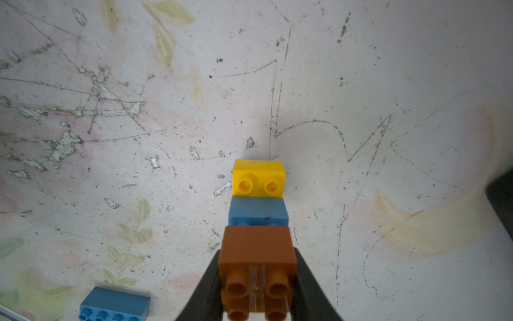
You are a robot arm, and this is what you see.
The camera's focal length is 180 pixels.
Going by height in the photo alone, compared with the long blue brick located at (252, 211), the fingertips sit lower.
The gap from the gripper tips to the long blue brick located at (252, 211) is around 2.4 centimeters.
